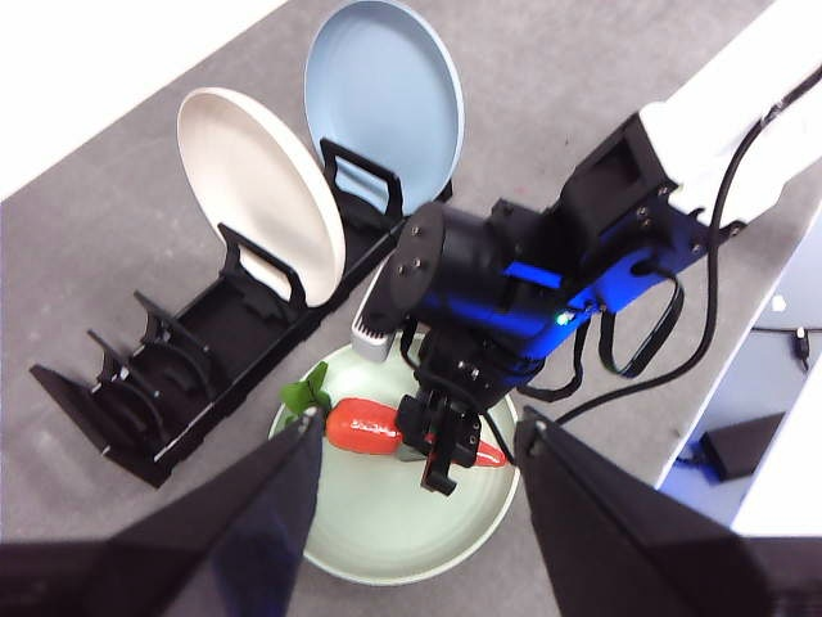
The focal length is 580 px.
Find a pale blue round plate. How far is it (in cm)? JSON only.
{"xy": [384, 107], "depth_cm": 56.9}
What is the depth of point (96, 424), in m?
0.449
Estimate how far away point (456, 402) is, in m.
0.359
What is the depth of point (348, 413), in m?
0.463
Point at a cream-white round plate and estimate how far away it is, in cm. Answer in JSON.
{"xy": [252, 181], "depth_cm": 52.0}
